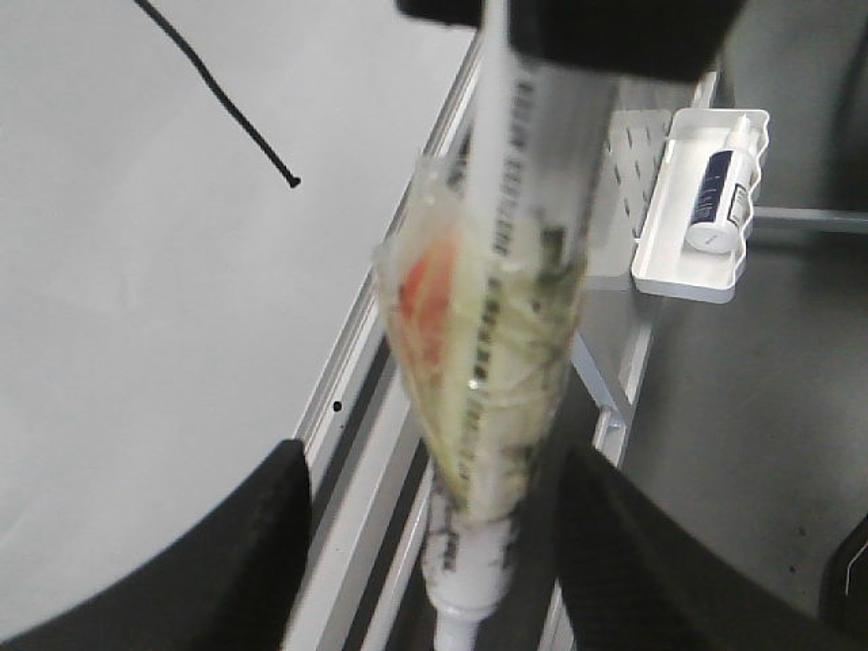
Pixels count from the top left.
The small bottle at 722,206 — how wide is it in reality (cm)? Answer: 4.1
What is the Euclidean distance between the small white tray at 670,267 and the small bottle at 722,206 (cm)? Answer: 6.6
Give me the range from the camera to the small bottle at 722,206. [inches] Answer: 22.9
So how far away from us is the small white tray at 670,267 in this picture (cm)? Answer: 59.7
